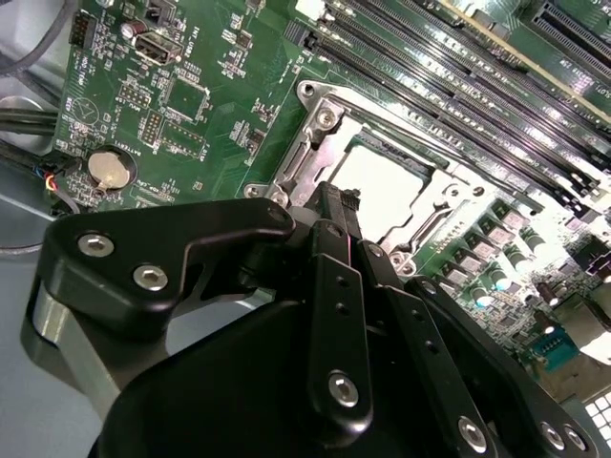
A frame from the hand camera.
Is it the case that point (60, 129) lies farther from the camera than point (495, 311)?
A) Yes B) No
B)
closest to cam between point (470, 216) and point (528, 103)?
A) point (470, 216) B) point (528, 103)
B)
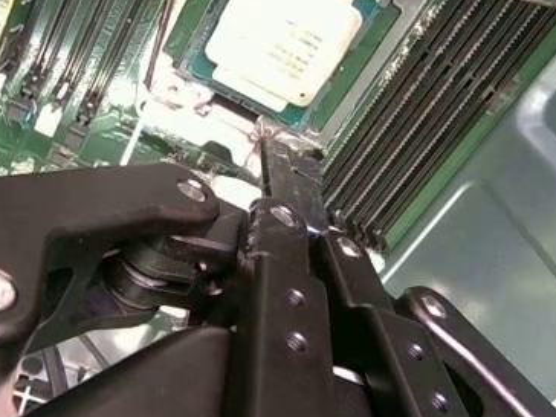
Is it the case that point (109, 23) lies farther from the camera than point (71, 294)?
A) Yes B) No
A)
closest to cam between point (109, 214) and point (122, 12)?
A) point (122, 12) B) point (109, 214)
B)
